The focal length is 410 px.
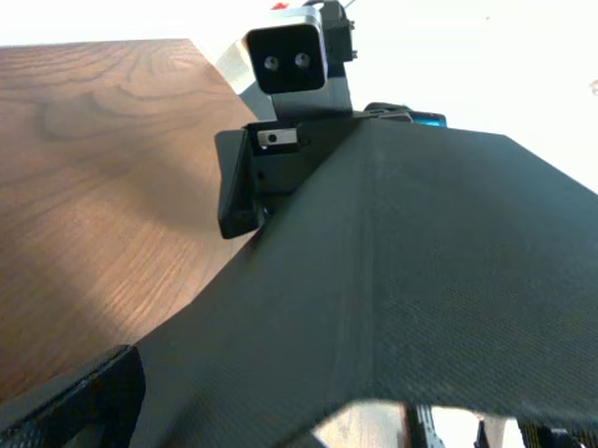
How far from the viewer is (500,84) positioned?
10.873ft

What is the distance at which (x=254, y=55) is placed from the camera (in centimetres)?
23.0

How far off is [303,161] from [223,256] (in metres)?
0.290

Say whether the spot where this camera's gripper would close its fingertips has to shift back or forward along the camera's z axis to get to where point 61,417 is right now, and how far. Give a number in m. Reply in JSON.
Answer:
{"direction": "back", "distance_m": 0.024}

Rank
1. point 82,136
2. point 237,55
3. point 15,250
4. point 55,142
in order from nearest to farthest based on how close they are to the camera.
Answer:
point 15,250
point 55,142
point 82,136
point 237,55

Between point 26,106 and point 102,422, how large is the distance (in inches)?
16.37

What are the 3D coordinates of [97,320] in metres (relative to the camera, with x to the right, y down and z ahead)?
(-0.160, 0.077, 0.333)

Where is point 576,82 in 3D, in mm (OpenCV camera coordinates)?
(2296, -1173, 3178)

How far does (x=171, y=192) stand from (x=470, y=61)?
3.490 meters

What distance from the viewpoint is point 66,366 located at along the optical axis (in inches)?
11.52

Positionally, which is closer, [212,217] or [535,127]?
[212,217]

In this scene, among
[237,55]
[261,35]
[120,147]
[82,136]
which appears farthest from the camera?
[237,55]

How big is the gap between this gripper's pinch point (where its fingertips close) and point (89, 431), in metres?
0.049

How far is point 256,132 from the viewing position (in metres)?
0.267

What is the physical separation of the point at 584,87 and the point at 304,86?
3.911 meters

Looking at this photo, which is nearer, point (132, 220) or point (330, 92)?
point (330, 92)

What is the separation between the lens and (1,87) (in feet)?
1.286

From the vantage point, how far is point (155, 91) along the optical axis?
62.3 centimetres

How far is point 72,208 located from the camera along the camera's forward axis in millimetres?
377

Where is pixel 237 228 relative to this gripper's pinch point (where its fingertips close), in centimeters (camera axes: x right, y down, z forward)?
(-3.9, -3.1, 13.0)

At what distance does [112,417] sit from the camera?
87 millimetres

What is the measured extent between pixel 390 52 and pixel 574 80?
5.051ft

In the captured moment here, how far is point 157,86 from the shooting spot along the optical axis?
641 millimetres

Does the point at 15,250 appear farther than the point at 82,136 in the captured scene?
No

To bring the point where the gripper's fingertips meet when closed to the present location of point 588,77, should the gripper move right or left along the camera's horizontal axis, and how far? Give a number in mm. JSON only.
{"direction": "right", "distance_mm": 2377}

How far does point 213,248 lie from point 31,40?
0.306m

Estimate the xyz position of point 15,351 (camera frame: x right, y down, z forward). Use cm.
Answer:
(-18.4, 8.3, 27.3)
